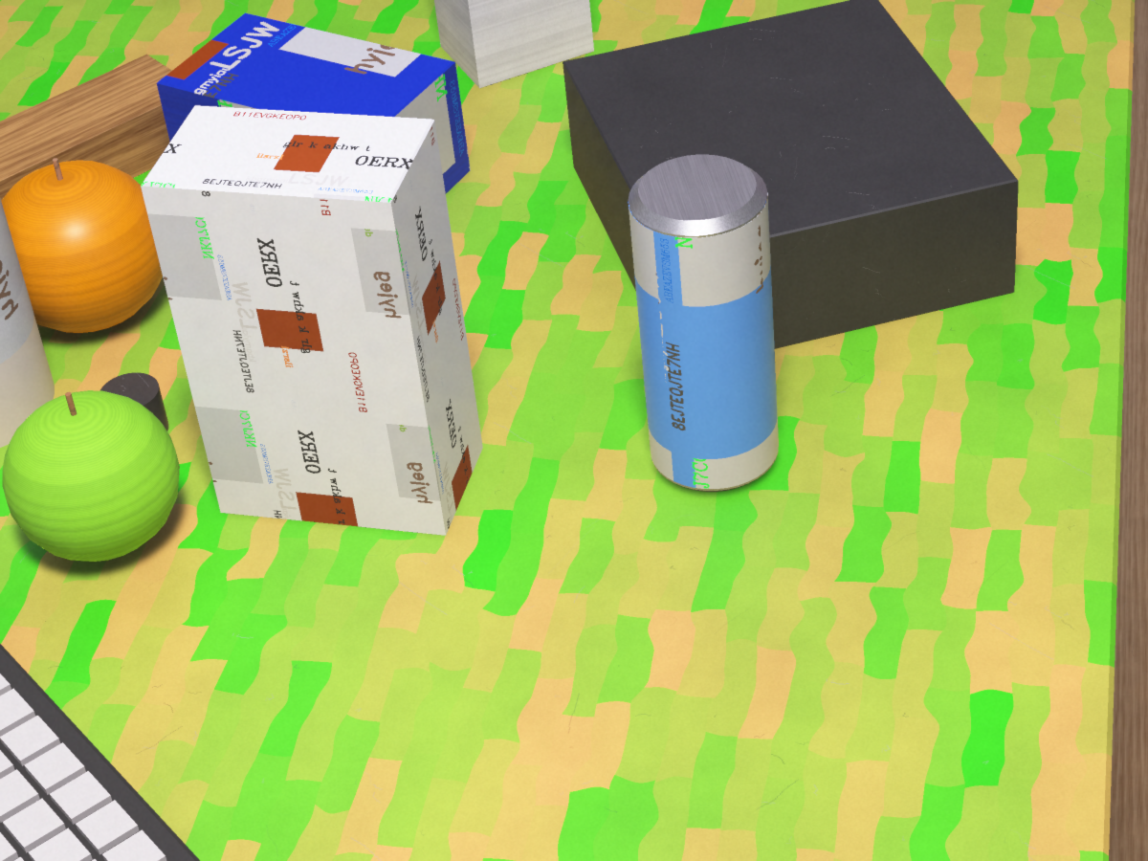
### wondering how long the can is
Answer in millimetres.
Best guess, 139 millimeters.

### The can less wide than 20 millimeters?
no

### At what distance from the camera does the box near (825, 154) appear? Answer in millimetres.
That's 1038 millimeters.

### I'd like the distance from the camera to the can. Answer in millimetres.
Its depth is about 903 millimeters.

